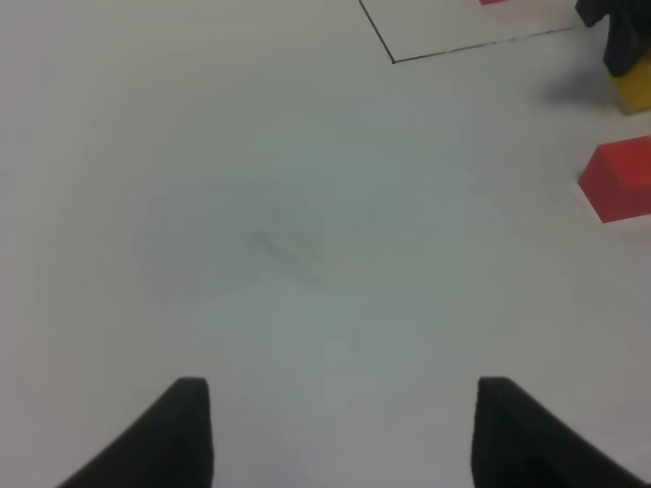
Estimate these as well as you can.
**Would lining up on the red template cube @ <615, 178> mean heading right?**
yes

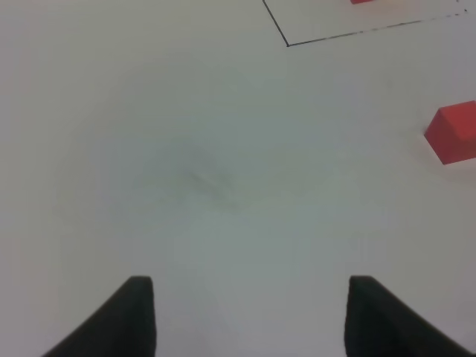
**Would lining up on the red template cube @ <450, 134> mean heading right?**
yes

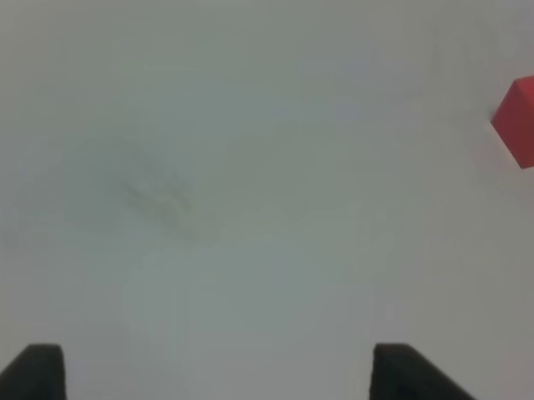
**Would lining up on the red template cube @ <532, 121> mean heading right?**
yes

